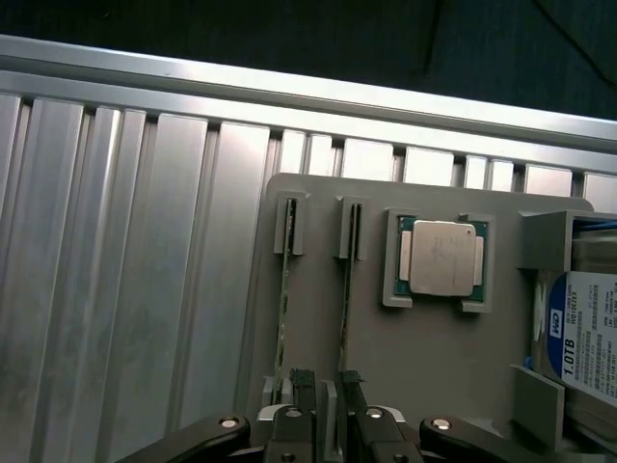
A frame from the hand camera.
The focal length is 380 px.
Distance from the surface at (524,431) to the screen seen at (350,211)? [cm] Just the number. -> no screen in view
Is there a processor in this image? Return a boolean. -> true
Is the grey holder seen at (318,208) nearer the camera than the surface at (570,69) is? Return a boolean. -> true
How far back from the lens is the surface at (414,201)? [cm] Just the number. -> 23.5
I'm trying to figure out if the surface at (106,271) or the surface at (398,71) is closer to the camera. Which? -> surface at (106,271)
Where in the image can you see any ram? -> (344,309)
